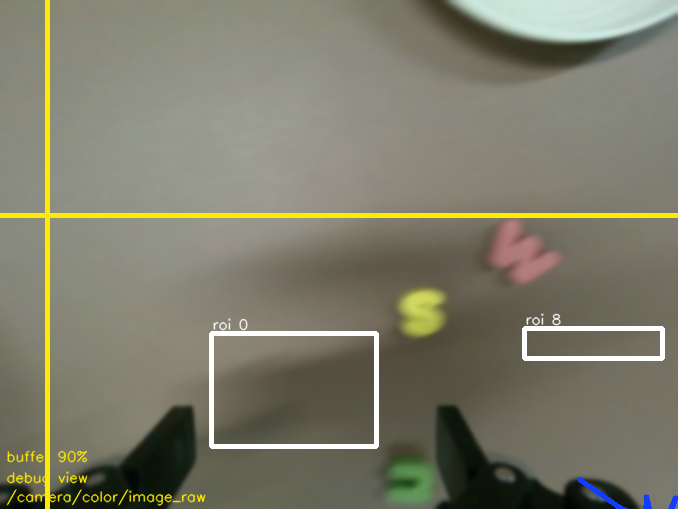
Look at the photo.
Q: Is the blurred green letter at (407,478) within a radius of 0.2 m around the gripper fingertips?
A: yes
